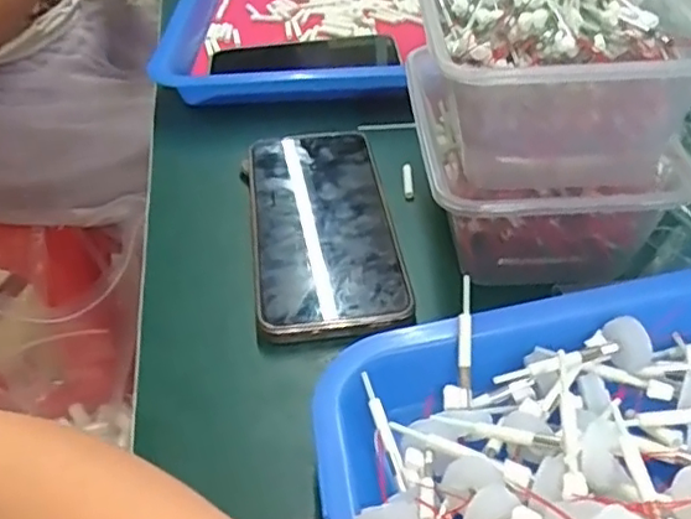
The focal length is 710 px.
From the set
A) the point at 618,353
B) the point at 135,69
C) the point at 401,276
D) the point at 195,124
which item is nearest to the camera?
the point at 618,353

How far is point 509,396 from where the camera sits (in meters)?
0.292

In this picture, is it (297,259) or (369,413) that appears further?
(297,259)

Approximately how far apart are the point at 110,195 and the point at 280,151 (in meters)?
0.433

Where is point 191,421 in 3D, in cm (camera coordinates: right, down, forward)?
(-7.1, 7.4, 32.6)

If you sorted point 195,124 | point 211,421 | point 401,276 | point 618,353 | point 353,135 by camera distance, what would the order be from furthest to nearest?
1. point 195,124
2. point 353,135
3. point 401,276
4. point 211,421
5. point 618,353

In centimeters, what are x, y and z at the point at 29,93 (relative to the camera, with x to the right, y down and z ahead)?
(-35.4, -18.5, 78.0)

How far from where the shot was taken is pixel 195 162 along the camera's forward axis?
1.524 feet

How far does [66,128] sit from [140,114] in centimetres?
9.0

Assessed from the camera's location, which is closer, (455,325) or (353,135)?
(455,325)

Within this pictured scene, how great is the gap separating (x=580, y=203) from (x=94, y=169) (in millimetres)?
639

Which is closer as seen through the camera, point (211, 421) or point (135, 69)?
point (211, 421)

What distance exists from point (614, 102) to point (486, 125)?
60 millimetres

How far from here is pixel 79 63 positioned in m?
0.821

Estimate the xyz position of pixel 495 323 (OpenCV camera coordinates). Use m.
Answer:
(0.063, 0.027, 0.303)

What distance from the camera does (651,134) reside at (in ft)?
1.028

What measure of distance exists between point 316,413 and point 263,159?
20.0 centimetres

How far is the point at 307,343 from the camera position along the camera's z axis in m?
0.340

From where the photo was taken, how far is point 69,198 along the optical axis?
2.667 ft

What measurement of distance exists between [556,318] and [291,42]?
0.390 m

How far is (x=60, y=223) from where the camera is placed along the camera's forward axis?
32.56 inches

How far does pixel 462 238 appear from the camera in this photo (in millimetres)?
375

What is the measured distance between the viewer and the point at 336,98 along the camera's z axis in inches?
20.34
